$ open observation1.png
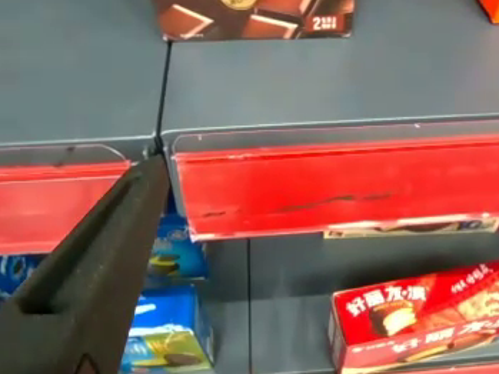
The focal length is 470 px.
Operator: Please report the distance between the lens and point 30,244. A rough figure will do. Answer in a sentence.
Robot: It's about 219 mm away.
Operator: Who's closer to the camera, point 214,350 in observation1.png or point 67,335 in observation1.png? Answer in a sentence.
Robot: Point 67,335 in observation1.png sits closer.
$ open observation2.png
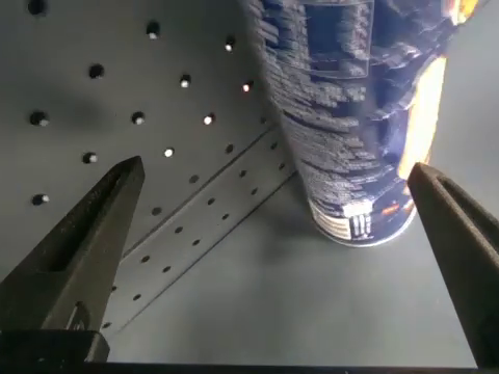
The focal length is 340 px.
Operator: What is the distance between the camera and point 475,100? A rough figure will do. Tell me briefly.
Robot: 228 mm, roughly.
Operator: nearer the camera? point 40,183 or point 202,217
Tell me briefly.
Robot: Closer: point 40,183
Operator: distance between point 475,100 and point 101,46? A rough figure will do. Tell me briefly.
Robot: Straight line: 232 mm.
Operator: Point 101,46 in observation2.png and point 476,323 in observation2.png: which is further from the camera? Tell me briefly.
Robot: point 101,46 in observation2.png
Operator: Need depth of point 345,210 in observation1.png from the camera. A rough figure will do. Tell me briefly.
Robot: About 200 mm from the camera.
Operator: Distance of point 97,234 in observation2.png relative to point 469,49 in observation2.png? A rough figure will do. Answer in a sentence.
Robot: That's roughly 280 mm.
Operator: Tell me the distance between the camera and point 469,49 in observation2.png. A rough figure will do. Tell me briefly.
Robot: Estimated at 248 mm.
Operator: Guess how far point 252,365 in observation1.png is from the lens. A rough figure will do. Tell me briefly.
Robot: Looks like 531 mm.
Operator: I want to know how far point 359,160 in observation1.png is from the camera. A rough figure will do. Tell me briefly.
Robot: Estimated at 187 mm.
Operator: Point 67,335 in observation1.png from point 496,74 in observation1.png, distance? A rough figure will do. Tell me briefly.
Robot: approx 198 mm
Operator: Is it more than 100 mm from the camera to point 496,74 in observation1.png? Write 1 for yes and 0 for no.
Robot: 1
